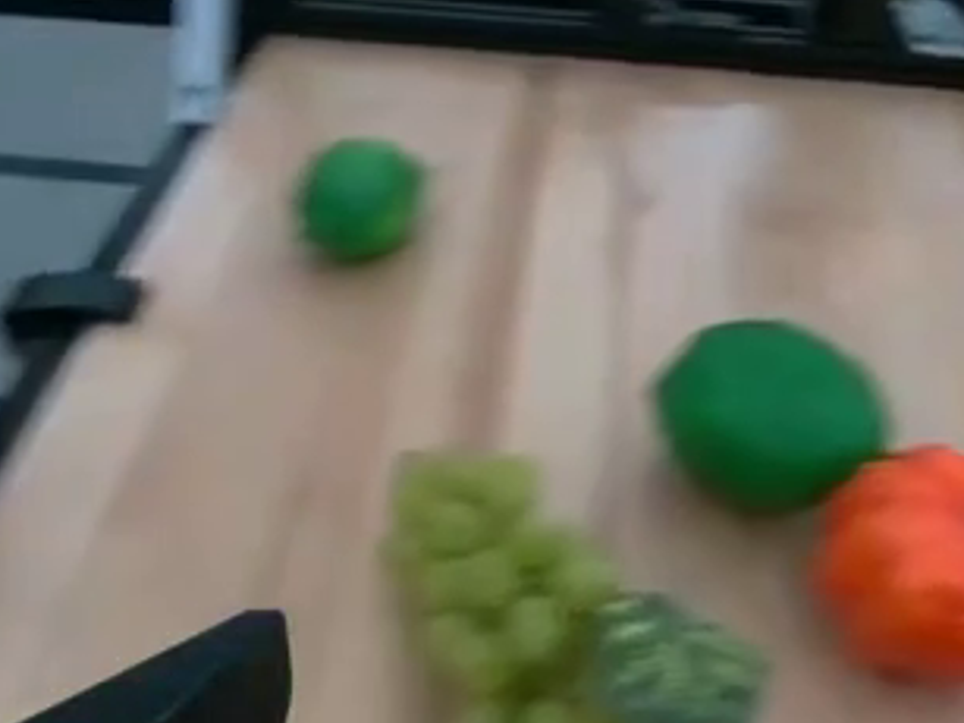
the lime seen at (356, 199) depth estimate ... 444 millimeters.
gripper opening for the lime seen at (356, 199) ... 54 millimeters.
